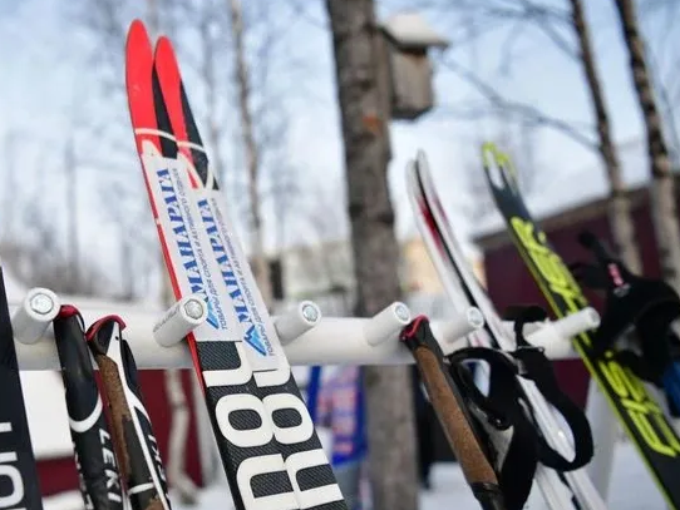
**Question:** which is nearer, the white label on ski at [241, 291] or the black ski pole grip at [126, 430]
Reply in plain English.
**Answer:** Measured from the camera, the closer of the white label on ski at [241, 291] and the black ski pole grip at [126, 430] is the black ski pole grip.

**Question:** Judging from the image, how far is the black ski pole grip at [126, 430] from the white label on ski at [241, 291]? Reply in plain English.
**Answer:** From the black ski pole grip at [126, 430] to the white label on ski at [241, 291] it is 19.7 cm.

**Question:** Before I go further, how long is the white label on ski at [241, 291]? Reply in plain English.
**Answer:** A ruler laid along the white label on ski at [241, 291] would read about 21.9 cm.

